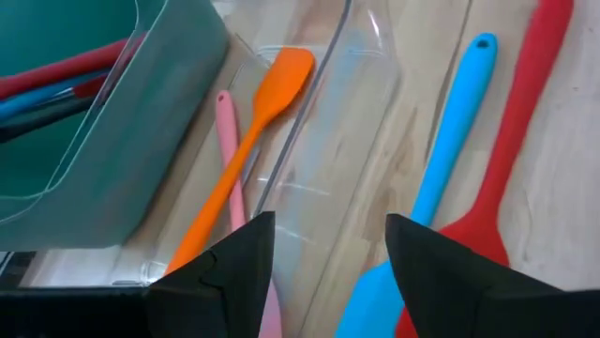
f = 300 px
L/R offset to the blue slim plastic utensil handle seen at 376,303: 0.03 m to the right
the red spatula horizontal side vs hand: Right
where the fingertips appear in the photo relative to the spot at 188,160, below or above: Below
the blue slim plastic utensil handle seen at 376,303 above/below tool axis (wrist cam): 0.06 m down
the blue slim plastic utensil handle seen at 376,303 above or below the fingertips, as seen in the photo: Below
